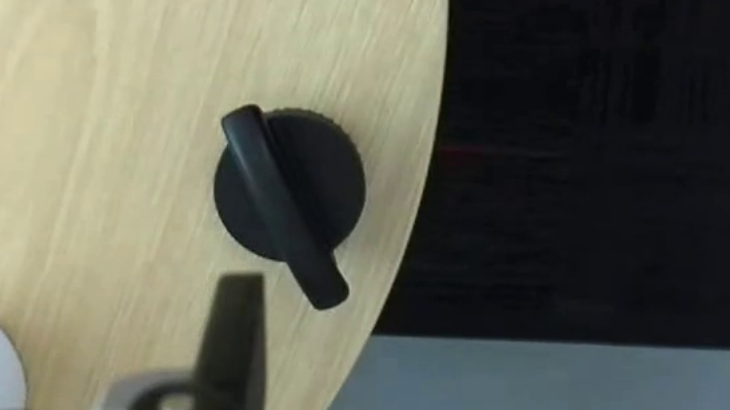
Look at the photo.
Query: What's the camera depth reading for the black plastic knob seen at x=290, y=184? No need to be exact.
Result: approx. 39 centimeters
